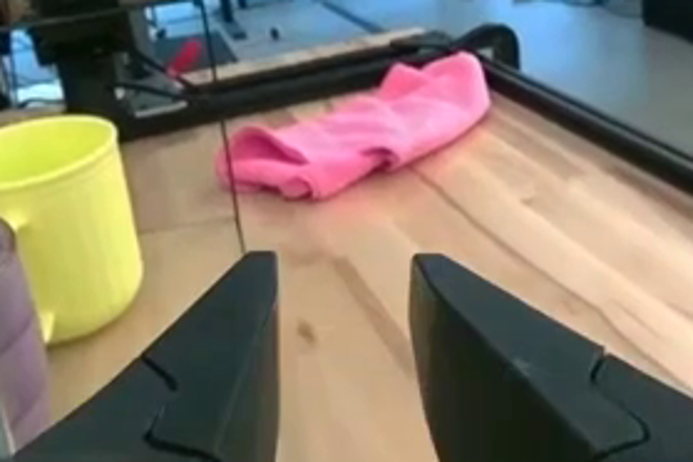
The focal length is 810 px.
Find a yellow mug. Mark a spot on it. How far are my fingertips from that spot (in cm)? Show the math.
Where the fingertips would meet: at (366, 286), depth ≈ 10.9 cm
Yellow mug: at (45, 197), depth ≈ 35.5 cm
Ahead = object depth - fingertip depth = 35.5 - 10.9 = 24.6 cm
Right of the fingertips ≈ -11.7 cm
Down from the fingertips ≈ 0.3 cm
Total distance = √(ahead² + right² + down²) = √(24.6² + (-11.7)² + 0.3²) = 27.2 cm
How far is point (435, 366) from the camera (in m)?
0.098
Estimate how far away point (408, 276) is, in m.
0.491
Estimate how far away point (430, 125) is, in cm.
67.0
